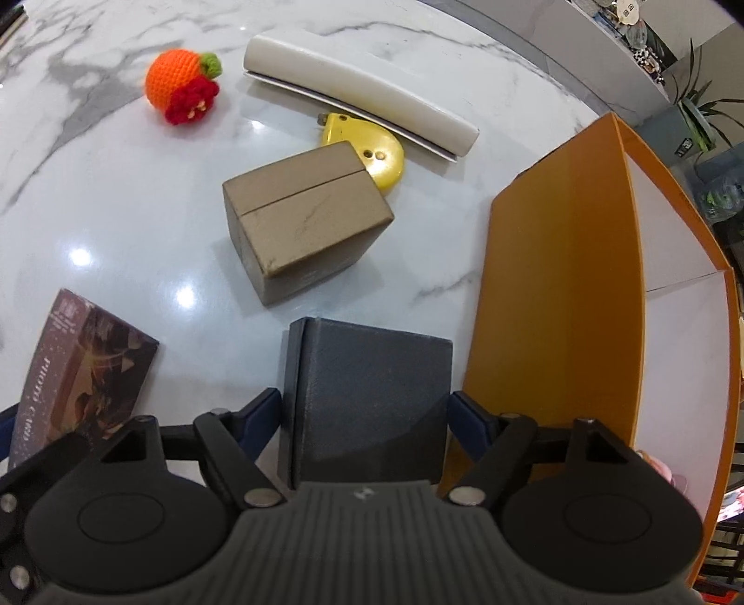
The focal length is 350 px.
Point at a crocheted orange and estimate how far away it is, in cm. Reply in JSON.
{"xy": [182, 83], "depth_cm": 14.7}
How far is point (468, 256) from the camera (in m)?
0.216
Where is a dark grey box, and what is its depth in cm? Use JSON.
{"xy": [372, 373], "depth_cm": 12.4}
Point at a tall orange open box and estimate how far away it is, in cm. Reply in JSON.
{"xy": [558, 278], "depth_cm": 14.7}
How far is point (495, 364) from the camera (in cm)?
17.8
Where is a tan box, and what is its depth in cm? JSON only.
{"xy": [307, 218], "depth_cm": 12.8}
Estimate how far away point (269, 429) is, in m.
0.117
